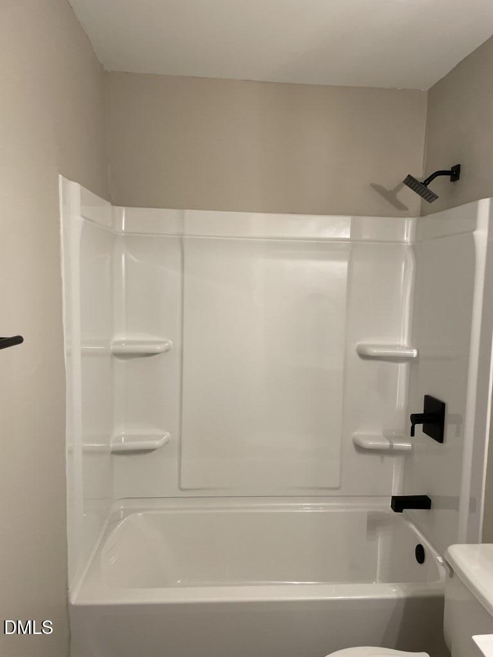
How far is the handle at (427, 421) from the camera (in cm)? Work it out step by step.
Endpoints: (429, 394), (429, 437)
Actual size ≈ 18.8 cm
Size in the image = 437 − 394 = 43 px
Focal length ≈ 490 px
Depth = focal length × actual size ÷ size in the image = 490 × 18.8 ÷ 43 = 214.2 cm
